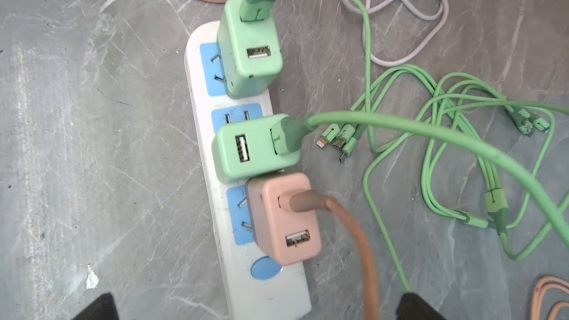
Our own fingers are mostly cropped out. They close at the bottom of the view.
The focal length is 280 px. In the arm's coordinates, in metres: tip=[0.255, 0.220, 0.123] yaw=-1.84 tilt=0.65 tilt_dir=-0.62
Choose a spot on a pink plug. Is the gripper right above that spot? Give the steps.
Pink plug: at (285, 218)
Spot straight below the gripper: (219, 252)
Offset right in the picture ~ 0.026 m
Offset up in the picture ~ 0.023 m
Picture right, in the arm's axes = (cos(yaw), sin(yaw)) = (cos(-1.84), sin(-1.84)) = (-0.266, -0.964)
Picture up, in the arm's axes = (-sin(yaw), cos(yaw)) = (0.964, -0.266)
Move = offset right * picture right + offset up * picture up = 0.026 * (-0.266, -0.964) + 0.023 * (0.964, -0.266) = (0.015, -0.031) m
Target = tip + move = (0.255, 0.220) + (0.015, -0.031) = (0.270, 0.189) m
Distance to move = sqrt(0.015**2 + (-0.031)**2) = 0.034 m
Lined up (within 0.02 m)? 0.034 >= 0.02, so no
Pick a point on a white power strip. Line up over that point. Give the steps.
White power strip: at (269, 304)
Spot straight below the gripper: (219, 252)
Offset right in the picture ~ 0.031 m
Offset up in the picture ~ -0.031 m
Picture right, in the arm's axes = (cos(yaw), sin(yaw)) = (cos(-1.84), sin(-1.84)) = (-0.266, -0.964)
Picture up, in the arm's axes = (-sin(yaw), cos(yaw)) = (0.964, -0.266)
Move = offset right * picture right + offset up * picture up = 0.031 * (-0.266, -0.964) + (-0.031) * (0.964, -0.266) = (-0.038, -0.022) m
Target = tip + move = (0.255, 0.220) + (-0.038, -0.022) = (0.217, 0.198) m
Distance to move = sqrt((-0.038)**2 + (-0.022)**2) = 0.044 m
Lined up to begin with (within 0.02 m)? 0.044 >= 0.02, so no
